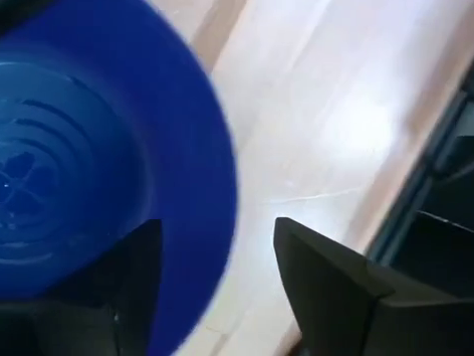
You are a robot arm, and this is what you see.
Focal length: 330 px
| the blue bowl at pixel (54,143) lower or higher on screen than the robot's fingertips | Higher. |
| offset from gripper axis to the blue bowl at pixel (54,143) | 0.060 meters to the left, 0.027 meters up. |
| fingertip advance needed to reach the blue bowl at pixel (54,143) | 0.018 meters. |
